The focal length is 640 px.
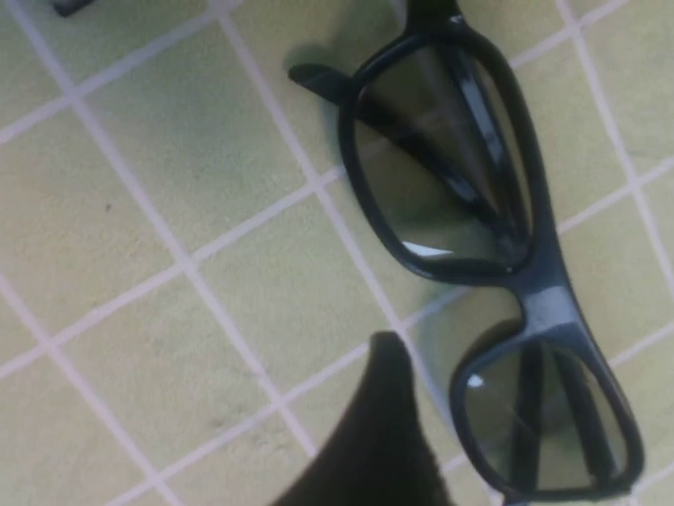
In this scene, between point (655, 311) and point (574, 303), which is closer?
point (574, 303)

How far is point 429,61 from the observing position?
166mm

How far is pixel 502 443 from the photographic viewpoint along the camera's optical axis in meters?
0.192

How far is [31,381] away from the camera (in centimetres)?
16.8

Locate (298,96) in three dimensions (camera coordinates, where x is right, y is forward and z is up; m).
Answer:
(-0.009, 0.164, 0.044)

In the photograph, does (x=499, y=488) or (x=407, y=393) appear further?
(x=499, y=488)

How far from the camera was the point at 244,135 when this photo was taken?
6.46 inches

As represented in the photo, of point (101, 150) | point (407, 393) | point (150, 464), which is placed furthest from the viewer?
point (150, 464)

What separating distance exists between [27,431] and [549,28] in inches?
6.93

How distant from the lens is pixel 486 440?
191 mm

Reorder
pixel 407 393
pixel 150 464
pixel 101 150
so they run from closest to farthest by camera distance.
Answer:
1. pixel 407 393
2. pixel 101 150
3. pixel 150 464

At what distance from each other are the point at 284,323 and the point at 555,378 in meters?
0.081

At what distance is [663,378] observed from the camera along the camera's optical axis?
0.678ft

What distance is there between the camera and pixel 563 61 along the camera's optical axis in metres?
0.176

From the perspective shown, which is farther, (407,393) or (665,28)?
(665,28)

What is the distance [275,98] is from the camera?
16.3cm

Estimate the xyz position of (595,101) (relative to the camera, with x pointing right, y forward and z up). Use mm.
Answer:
(73, 180, 46)

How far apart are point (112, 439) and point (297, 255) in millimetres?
72

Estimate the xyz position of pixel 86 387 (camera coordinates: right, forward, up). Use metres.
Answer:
(-0.066, 0.172, -0.032)

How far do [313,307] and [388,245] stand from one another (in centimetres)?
2.7

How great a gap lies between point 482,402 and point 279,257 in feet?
0.242

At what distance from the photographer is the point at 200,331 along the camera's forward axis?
0.174 metres

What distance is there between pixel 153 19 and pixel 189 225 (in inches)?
1.97
